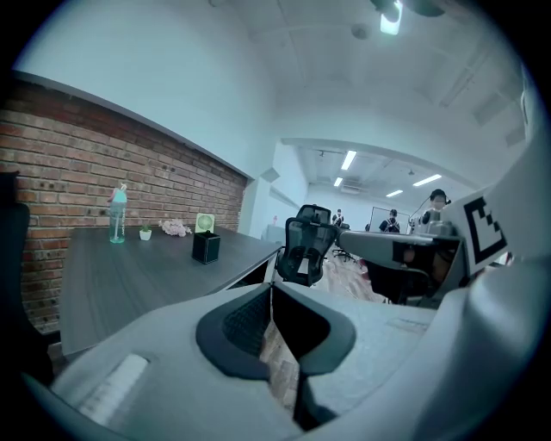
Please report the distance between the lens and the spot at pixel (245, 226). 1.83 metres.
What's nearer the camera in this picture, the spot at pixel (370, 144) or the spot at pixel (341, 270)? The spot at pixel (370, 144).
Find the distance between the spot at pixel (235, 258) and the camera. 0.64 metres.
Compute the depth of the spot at pixel (378, 195) in camera coordinates. 4.47 metres.
Which has the larger depth value, the spot at pixel (381, 165) or the spot at pixel (340, 283)? The spot at pixel (381, 165).
